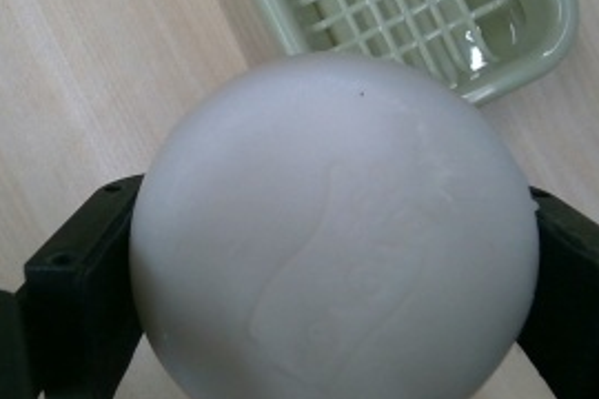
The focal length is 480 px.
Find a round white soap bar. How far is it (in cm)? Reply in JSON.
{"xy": [333, 240], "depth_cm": 6.6}
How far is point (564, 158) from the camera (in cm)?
17.3
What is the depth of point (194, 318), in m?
0.07
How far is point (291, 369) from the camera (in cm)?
6.8
